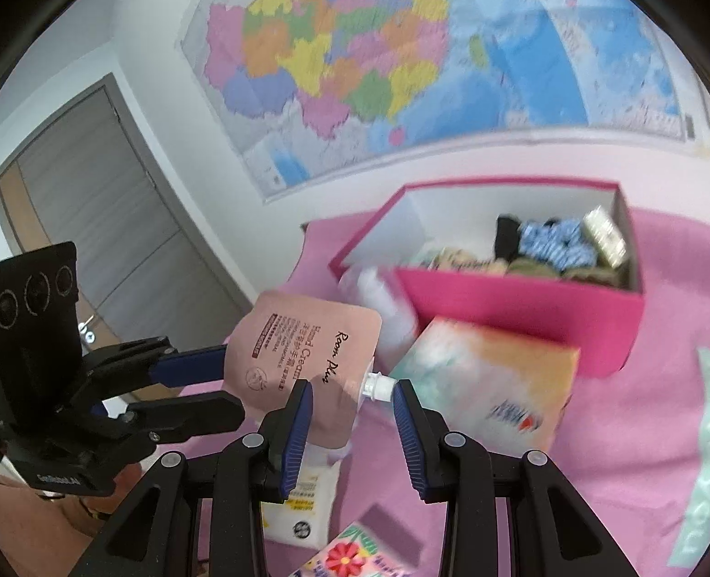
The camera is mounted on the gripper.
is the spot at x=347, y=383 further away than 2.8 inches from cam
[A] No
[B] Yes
[B]
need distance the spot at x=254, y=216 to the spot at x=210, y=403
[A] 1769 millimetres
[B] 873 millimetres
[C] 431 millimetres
[B]
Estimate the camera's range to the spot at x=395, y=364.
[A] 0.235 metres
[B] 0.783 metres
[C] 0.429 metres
[A]
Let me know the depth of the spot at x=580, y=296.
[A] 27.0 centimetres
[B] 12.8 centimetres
[B]
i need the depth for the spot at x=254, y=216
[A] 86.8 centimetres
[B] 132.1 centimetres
[A]
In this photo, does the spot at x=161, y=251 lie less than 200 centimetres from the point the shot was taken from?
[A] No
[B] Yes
[B]
